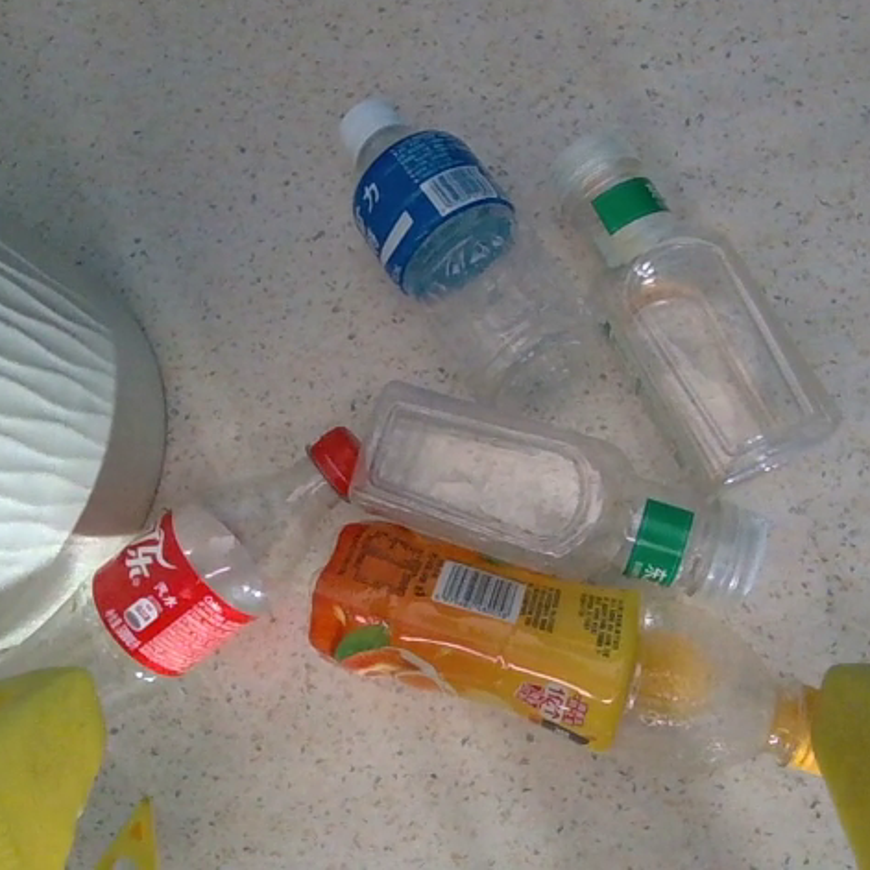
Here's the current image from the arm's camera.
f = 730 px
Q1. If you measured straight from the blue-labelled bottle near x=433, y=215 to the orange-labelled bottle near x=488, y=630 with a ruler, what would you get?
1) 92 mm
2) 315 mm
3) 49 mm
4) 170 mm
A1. 4)

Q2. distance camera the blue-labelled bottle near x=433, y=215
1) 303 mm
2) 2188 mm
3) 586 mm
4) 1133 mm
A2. 1)

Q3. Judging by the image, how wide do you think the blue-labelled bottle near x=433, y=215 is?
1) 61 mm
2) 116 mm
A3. 1)

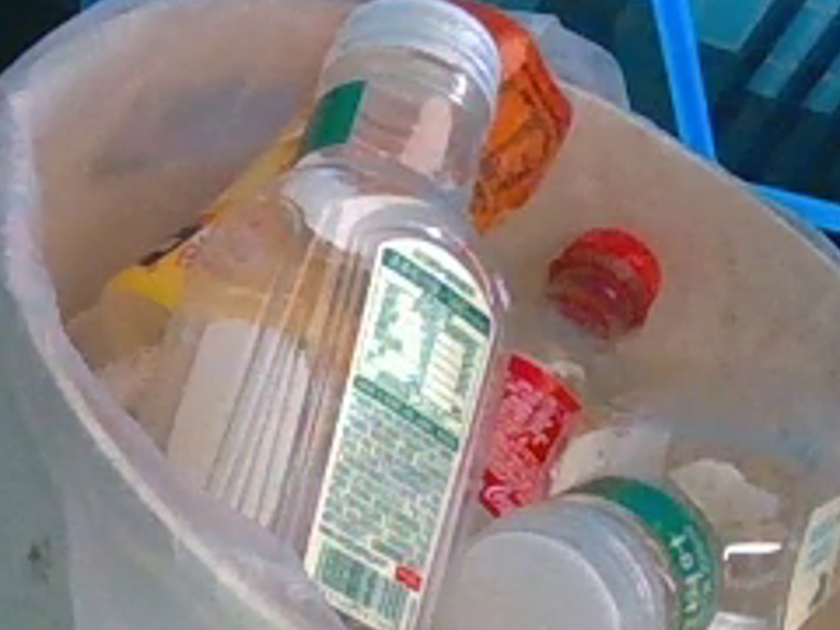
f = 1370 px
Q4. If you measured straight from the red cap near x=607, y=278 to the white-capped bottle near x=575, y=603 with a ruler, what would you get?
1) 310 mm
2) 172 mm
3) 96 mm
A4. 2)

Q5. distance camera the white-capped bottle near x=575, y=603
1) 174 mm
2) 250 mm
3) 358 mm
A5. 2)

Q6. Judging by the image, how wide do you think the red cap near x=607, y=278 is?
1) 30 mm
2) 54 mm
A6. 1)

